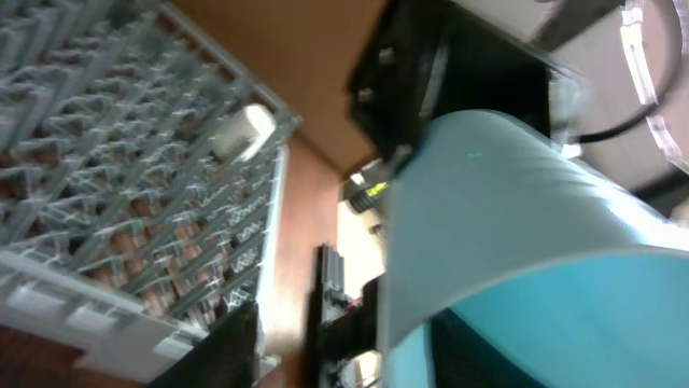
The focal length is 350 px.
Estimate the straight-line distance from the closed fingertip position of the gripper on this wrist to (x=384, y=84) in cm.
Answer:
10.1

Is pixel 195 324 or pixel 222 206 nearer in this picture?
pixel 195 324

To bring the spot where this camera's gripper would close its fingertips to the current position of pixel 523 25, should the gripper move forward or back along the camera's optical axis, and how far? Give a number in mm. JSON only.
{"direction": "forward", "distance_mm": 121}

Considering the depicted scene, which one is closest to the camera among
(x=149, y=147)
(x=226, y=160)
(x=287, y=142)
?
(x=149, y=147)

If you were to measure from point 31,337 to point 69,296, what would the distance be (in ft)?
0.240

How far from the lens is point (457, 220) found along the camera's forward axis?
3.22 inches

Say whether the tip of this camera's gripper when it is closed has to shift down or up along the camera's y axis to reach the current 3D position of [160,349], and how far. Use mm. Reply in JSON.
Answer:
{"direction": "down", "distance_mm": 104}

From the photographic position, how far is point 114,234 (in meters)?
0.388

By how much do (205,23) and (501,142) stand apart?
0.791 metres

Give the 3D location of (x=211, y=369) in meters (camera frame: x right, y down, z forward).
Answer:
(-0.024, 0.031, 0.061)

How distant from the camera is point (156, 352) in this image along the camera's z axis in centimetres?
30.9

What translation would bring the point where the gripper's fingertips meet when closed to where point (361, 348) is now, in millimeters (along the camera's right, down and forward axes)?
(24, 191, 414)

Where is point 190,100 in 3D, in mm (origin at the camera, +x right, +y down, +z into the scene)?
(-258, -156, 578)

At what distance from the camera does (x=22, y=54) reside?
0.414 metres

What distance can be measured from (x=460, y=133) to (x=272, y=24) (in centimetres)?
73.1

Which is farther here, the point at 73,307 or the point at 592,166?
the point at 592,166

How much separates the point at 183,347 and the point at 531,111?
13.16 inches

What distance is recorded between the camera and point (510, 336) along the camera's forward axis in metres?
0.108

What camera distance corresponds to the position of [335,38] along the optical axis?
2.478 ft

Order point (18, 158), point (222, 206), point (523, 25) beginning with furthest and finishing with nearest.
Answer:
1. point (222, 206)
2. point (18, 158)
3. point (523, 25)

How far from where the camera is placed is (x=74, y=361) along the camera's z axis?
0.306m

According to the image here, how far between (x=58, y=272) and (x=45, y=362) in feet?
0.358

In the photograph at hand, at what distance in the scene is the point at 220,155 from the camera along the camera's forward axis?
57.5cm

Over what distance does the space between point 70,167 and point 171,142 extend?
156 mm

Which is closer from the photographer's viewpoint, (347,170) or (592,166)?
(592,166)

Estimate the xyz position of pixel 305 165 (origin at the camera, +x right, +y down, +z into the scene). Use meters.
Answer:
(-0.096, -0.070, 0.839)

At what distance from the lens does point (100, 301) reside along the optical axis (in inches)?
10.21
